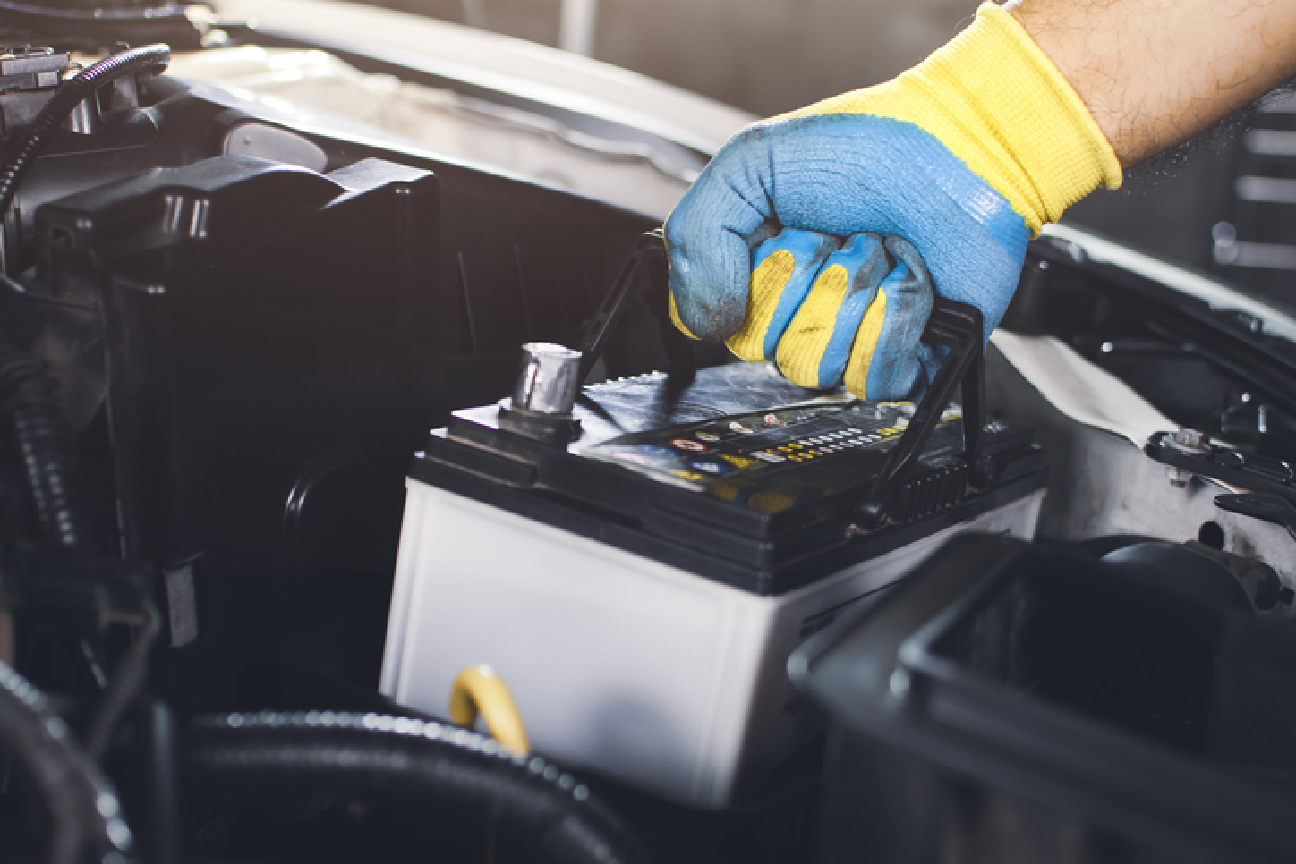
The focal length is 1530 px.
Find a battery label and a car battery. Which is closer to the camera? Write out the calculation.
Battery label: at (770, 449), depth ~ 69.9 cm
Car battery: at (677, 557), depth ~ 61.4 cm
Comparison: 61.4 < 69.9
Answer: car battery
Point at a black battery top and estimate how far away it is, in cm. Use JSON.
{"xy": [729, 471], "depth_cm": 65.6}
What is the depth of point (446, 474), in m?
0.66
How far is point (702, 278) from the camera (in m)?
0.73
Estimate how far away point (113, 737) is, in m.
0.50
